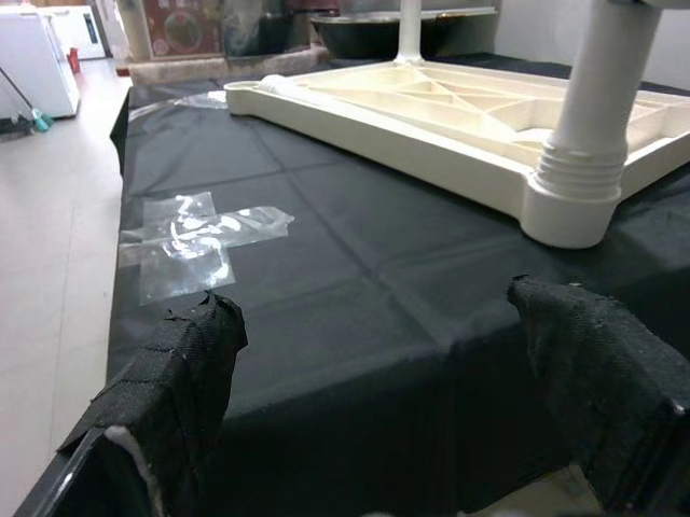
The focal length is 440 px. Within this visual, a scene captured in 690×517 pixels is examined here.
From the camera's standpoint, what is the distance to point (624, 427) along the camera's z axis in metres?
0.068

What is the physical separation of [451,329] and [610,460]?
15.0cm

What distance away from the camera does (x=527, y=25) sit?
0.897 metres

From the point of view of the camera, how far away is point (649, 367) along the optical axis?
0.215 feet

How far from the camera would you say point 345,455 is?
0.641 ft

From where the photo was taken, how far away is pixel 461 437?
215mm

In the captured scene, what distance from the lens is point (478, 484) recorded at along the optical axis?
0.233 m

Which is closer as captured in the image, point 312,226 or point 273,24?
point 312,226

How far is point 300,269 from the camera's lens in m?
0.269

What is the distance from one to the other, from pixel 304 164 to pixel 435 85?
28.6cm

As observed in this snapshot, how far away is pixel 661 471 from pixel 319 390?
142 mm

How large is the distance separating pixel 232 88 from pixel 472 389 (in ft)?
1.722

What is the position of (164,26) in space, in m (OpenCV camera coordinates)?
(-0.434, -0.555, 1.058)

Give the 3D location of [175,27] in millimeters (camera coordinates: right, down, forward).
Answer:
(-412, -557, 1066)

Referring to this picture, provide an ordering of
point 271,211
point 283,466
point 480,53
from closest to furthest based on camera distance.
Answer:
point 283,466
point 271,211
point 480,53

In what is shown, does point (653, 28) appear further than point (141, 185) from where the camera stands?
No

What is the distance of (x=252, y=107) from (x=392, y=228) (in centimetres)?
35.7

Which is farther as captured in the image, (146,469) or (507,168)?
(507,168)

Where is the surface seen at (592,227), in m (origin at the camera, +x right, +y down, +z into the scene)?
(0.154, -0.018, 0.272)

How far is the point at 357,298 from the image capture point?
243 millimetres

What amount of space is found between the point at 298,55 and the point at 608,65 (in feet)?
3.493

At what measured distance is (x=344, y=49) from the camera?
979mm

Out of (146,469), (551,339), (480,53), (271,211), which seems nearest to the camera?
(146,469)
